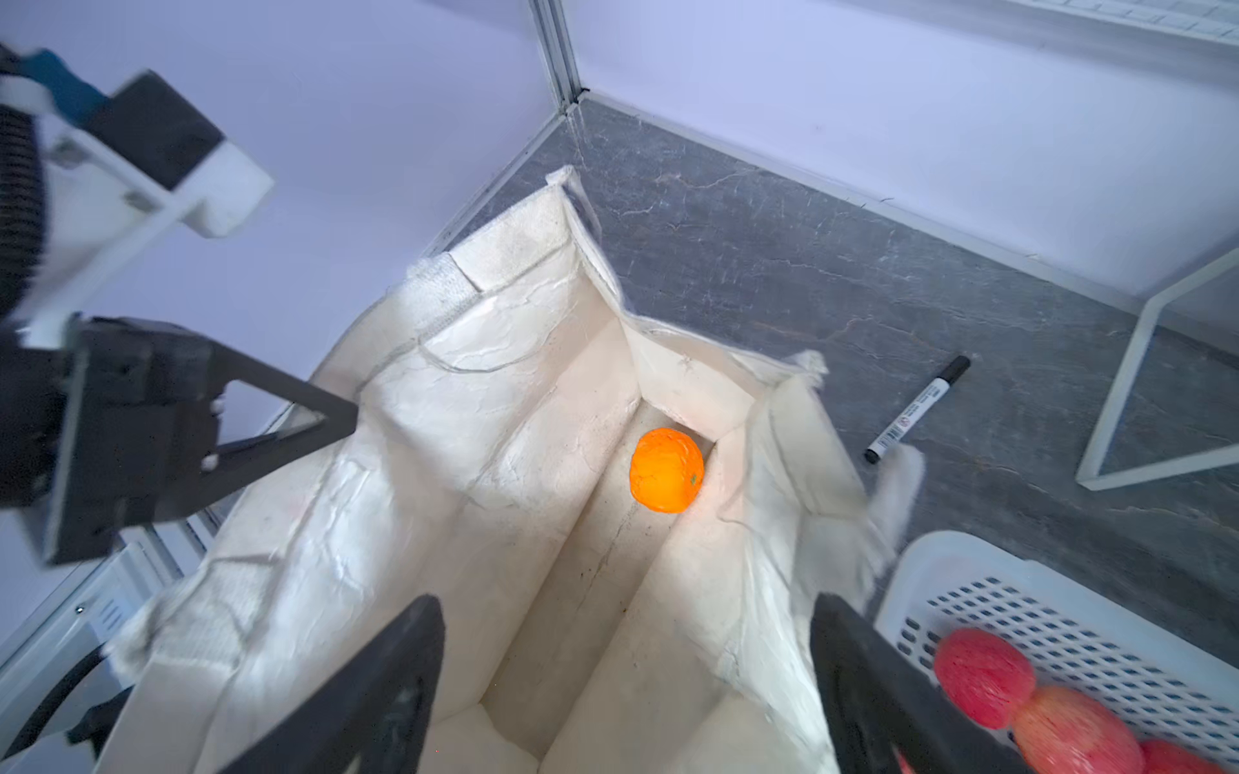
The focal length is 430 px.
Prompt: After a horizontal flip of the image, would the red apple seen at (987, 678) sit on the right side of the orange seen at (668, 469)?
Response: no

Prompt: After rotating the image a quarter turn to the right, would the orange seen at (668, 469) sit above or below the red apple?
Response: above

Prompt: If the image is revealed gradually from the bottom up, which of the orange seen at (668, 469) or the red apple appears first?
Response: the red apple

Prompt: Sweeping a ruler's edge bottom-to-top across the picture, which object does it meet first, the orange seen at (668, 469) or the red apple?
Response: the red apple

